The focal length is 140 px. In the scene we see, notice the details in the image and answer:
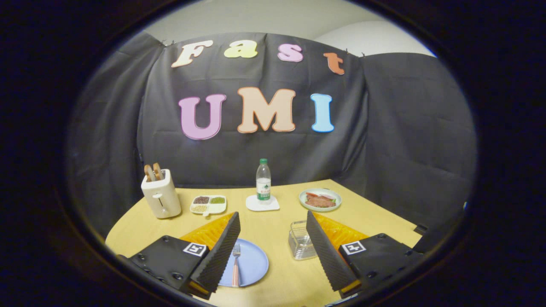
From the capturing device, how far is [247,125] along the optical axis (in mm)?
763

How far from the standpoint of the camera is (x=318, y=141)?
34.97 inches

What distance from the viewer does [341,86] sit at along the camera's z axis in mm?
834

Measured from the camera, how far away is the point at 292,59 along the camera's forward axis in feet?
2.325

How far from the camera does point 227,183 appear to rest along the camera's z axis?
0.819m

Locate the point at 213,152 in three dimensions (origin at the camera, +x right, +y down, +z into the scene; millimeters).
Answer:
(-368, -48, 762)

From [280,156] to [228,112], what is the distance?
1.413 ft

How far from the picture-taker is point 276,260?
27.1 cm

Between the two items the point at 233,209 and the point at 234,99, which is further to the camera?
the point at 234,99

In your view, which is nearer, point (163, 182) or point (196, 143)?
point (163, 182)

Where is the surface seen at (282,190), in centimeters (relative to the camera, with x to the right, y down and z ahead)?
(3.7, 19.6, 74.8)

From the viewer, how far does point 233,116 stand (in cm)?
73.3

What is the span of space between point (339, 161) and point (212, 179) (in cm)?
86.7

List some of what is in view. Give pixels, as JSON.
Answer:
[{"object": "plate", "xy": [253, 264]}, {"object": "fork", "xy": [236, 263]}, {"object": "holder", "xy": [300, 241]}]

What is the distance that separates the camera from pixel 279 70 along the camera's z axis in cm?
71.6

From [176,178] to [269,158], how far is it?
2.090 ft

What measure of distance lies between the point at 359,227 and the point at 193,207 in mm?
652

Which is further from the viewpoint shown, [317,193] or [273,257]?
[317,193]
